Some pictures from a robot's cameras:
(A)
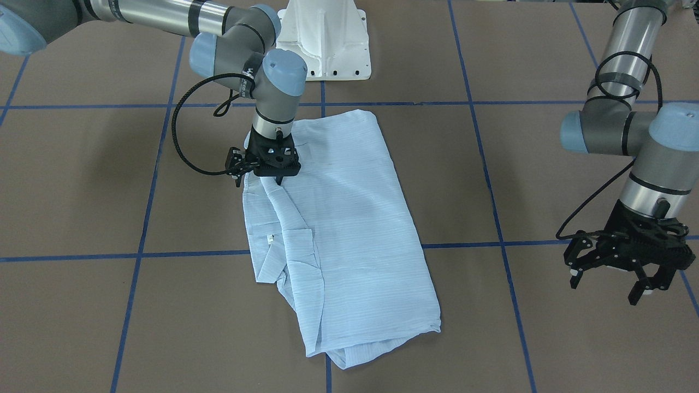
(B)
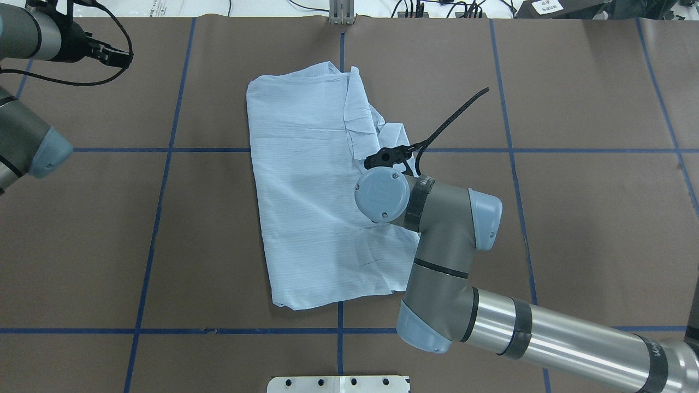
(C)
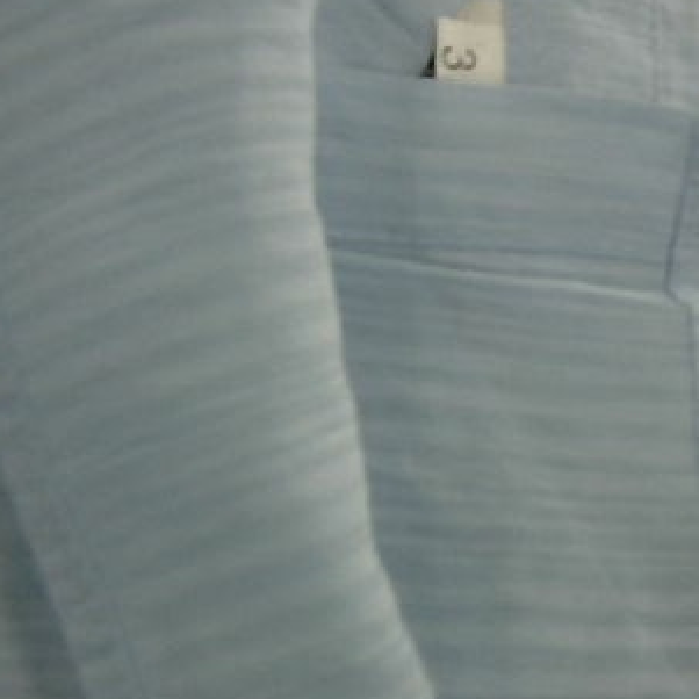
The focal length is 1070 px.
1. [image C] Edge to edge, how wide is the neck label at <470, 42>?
About 12 mm
